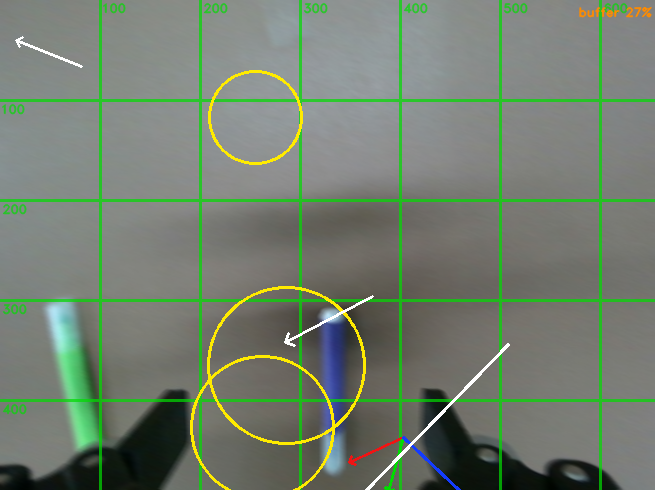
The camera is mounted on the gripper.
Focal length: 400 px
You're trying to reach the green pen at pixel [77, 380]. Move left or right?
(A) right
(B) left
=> (B)
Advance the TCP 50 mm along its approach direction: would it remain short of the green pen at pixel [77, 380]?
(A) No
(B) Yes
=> (B)
